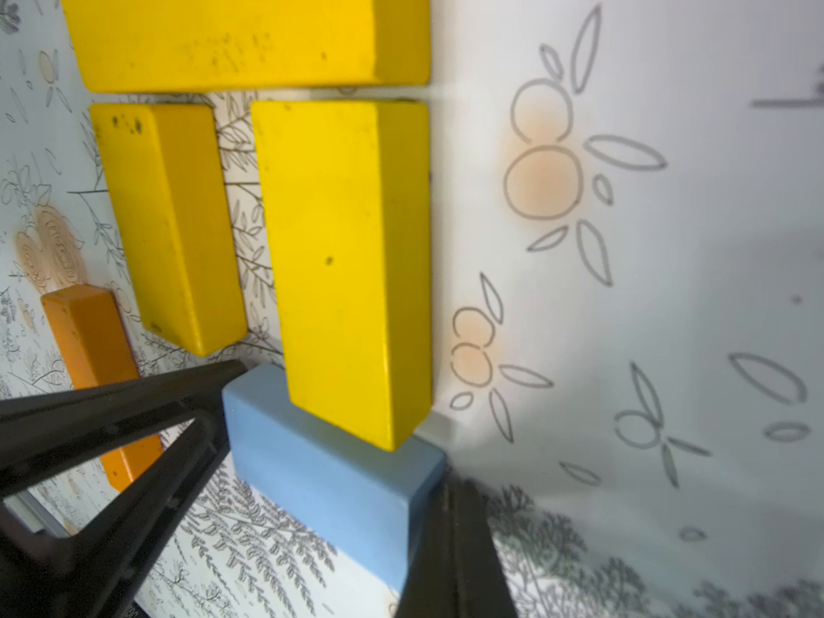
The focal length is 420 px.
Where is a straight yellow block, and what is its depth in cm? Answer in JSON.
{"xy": [344, 154], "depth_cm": 6.7}
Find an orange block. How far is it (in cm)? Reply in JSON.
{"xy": [79, 307], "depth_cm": 15.5}
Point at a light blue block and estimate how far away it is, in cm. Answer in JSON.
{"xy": [357, 491], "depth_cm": 8.8}
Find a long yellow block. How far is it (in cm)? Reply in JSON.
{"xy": [158, 144], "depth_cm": 9.4}
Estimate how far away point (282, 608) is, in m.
0.167
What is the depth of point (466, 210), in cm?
7.6
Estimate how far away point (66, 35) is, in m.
0.129
